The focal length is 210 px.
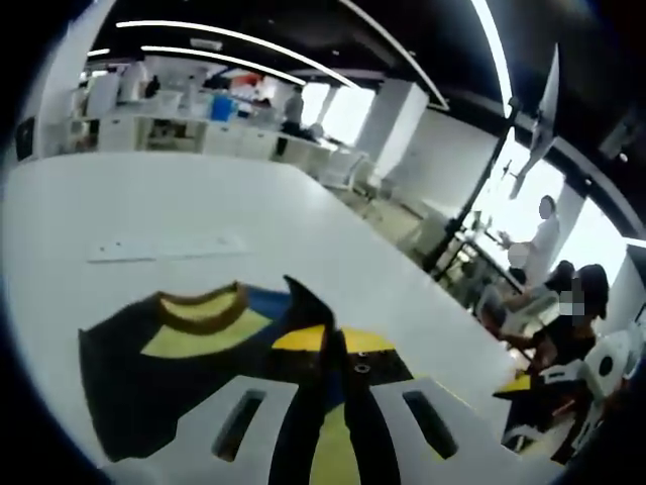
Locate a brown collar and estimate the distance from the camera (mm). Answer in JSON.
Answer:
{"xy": [196, 302], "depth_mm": 224}

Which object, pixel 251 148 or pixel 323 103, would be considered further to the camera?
pixel 323 103

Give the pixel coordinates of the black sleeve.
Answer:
[131,378]

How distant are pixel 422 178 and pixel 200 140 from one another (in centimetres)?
410.7

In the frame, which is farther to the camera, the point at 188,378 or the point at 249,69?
the point at 249,69

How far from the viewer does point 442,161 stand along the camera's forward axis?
3.856 metres

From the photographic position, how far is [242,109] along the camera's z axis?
4.436m

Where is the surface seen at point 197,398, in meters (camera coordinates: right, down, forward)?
(-0.127, 0.153, 0.129)

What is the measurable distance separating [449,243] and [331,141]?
10.766 ft

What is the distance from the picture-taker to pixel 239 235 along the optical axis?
0.386 m

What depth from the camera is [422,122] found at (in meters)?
4.057

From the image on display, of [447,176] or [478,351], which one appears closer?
[478,351]

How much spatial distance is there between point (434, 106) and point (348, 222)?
488.3 centimetres

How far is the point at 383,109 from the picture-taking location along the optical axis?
3.685 metres

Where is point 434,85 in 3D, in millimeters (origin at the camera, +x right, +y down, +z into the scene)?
(1960, -2872, 2947)

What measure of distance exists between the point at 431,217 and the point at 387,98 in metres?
3.153

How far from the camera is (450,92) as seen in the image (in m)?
2.822

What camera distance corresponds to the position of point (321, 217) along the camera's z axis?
1.985ft

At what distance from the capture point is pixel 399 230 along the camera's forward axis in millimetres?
3188

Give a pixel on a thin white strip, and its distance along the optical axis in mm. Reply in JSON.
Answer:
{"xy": [160, 246], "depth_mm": 268}
